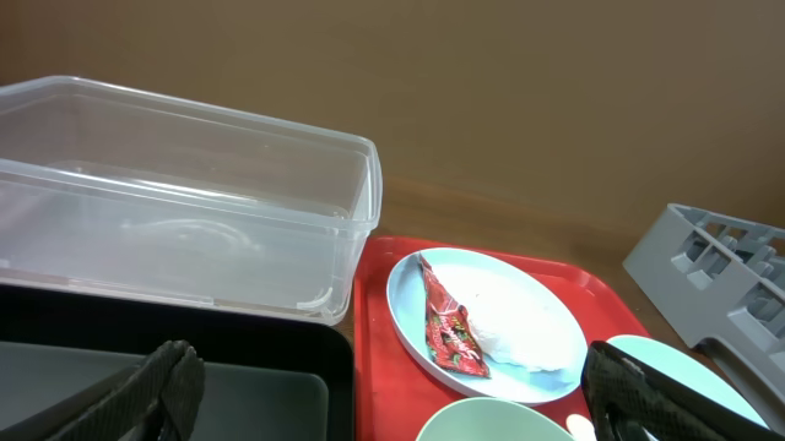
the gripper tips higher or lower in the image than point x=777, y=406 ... Higher
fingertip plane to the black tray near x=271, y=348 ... 5.4 in
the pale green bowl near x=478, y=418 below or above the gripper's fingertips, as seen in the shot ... Below
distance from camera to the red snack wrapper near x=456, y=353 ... 12.7 in
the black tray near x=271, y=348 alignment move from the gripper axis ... 3.3 in left, 5.0 in down
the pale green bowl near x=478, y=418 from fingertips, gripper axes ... 2.2 in right, 6.1 in down, 4.1 in forward
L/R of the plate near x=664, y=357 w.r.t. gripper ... Right
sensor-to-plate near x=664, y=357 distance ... 12.9 in
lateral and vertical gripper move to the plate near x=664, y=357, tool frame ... 8.9 in right, 6.8 in down
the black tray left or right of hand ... Left
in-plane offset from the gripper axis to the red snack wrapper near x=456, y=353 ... 2.0 in right, 6.5 in down
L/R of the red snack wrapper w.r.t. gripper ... Right
